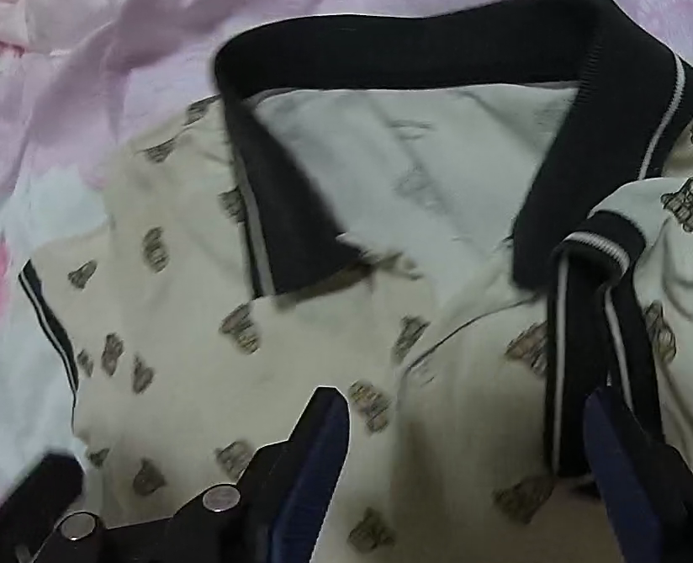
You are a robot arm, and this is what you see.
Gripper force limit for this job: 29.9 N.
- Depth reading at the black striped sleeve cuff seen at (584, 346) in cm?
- Approximately 15.3 cm
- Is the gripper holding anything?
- No, its jaws are open with nothing gripped between them.
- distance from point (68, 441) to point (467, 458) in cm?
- Approximately 26.3 cm
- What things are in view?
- A patterned shirt, pink and white fabric beneath it, and parts of a black gripper are in view.
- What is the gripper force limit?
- 29.9 N
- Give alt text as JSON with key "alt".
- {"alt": "A cream polo shirt with a dark collar and small printed motifs lies on pink and white fabric, with gripper jaws in front."}
